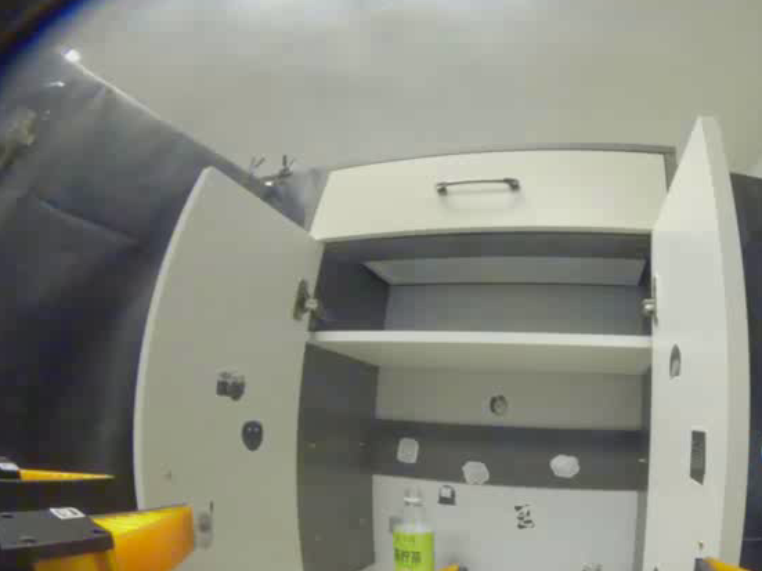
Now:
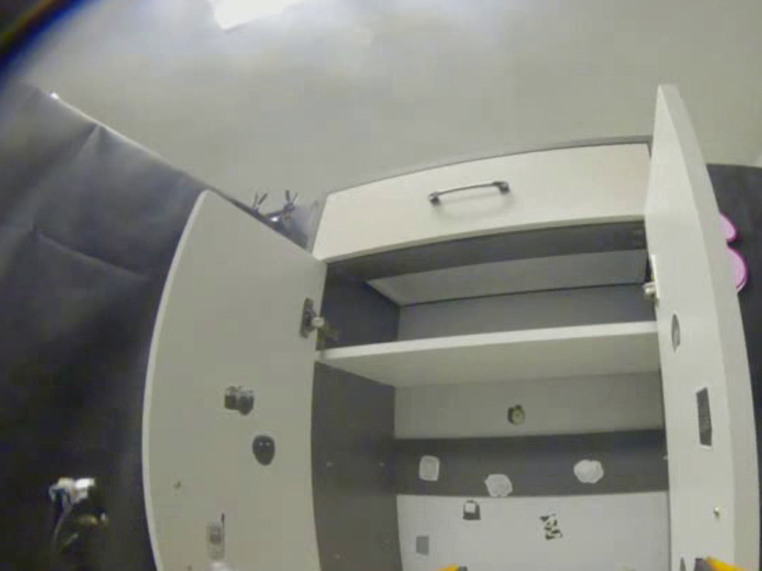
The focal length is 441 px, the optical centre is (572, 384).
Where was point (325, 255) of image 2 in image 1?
[324, 235]
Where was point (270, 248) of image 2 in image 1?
[270, 227]
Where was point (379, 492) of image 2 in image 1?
[356, 472]
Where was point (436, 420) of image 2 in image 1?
[417, 404]
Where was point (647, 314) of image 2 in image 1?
[643, 328]
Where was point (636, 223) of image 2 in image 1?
[643, 236]
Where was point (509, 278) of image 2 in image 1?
[505, 271]
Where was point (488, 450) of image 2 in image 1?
[468, 436]
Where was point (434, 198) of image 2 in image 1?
[442, 188]
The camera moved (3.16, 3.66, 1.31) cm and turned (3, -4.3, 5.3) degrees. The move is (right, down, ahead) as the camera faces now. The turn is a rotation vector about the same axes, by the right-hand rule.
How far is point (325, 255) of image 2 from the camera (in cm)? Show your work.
Same point in image 1: (324, 235)
Lens distortion: too large to triangulate
Estimated depth ≈ 58.2 cm
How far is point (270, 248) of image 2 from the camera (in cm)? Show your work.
Same point in image 1: (270, 227)
Lens distortion: too large to triangulate
Estimated depth ≈ 44.8 cm
